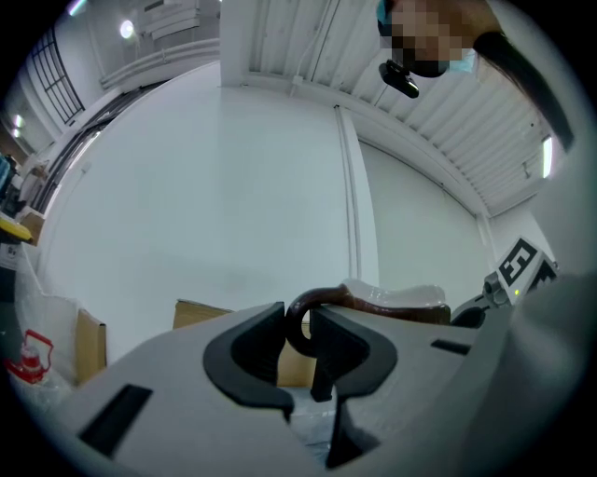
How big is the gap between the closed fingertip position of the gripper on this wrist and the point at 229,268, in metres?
0.38

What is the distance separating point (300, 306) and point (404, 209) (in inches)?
52.70

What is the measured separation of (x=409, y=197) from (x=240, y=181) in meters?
1.43

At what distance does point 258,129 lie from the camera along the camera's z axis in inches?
27.33

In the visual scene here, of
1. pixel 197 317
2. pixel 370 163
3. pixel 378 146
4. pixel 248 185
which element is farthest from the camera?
pixel 378 146

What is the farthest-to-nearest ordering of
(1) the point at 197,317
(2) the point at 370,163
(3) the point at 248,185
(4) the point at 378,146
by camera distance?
(4) the point at 378,146 → (2) the point at 370,163 → (3) the point at 248,185 → (1) the point at 197,317

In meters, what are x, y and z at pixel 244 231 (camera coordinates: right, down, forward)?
(-0.188, -0.021, 0.473)

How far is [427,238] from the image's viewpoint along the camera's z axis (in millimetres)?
1003

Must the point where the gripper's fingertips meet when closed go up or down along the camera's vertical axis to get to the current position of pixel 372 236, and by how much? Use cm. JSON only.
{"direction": "up", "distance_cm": 5.9}

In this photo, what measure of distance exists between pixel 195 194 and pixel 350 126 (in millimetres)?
1226

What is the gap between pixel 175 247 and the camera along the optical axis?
0.39 m

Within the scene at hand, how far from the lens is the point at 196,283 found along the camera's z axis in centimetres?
36.9

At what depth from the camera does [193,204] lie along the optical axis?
1.485ft

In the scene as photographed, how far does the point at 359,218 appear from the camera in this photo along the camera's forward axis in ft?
1.93

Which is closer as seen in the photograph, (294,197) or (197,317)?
(197,317)

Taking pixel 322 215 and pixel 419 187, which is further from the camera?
pixel 419 187

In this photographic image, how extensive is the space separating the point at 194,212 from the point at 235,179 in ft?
0.71

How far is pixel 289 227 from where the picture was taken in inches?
20.59

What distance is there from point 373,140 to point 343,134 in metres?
0.71

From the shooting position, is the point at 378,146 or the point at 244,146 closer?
the point at 244,146

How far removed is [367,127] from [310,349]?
1.84 meters

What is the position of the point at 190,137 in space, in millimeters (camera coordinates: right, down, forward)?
(-592, -552, 560)

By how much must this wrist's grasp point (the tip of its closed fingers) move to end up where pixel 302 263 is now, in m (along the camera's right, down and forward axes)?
(0.007, 0.037, 0.377)

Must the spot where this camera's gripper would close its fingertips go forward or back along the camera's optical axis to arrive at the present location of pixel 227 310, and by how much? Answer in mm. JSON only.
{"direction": "forward", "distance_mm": 250}

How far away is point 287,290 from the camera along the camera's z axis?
0.44 meters

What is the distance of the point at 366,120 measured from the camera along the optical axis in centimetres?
115.6

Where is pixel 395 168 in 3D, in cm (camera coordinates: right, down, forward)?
(103.1, -74.3, 123.9)
